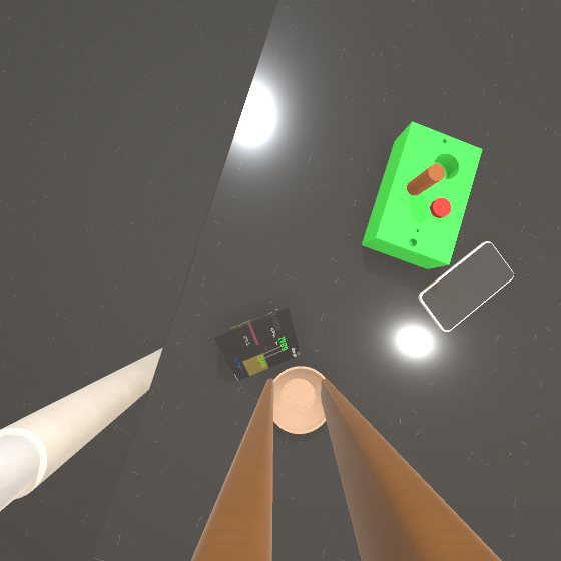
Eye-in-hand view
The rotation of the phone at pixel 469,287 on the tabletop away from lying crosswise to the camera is 37 deg.
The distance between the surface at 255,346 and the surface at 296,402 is 0.113 m.
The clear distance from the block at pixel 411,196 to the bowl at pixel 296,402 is 0.198 m.
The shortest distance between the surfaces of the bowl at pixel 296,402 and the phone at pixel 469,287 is 0.190 m.
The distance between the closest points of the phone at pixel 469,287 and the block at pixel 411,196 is 0.021 m.
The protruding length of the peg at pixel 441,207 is 0.008 m.
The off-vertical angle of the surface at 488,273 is 90 deg.
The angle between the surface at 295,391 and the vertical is 90 deg.
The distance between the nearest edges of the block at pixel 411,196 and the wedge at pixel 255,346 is 0.155 m.
